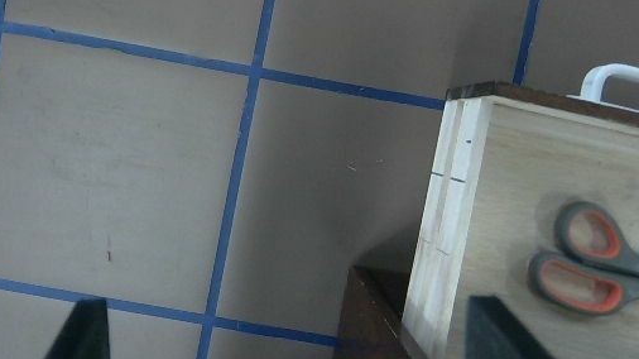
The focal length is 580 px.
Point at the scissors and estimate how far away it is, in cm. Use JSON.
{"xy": [592, 281], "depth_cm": 42.8}
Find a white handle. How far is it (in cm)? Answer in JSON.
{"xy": [595, 79], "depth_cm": 39.9}
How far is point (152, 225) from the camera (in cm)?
55.0
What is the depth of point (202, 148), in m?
0.547
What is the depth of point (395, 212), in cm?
55.1
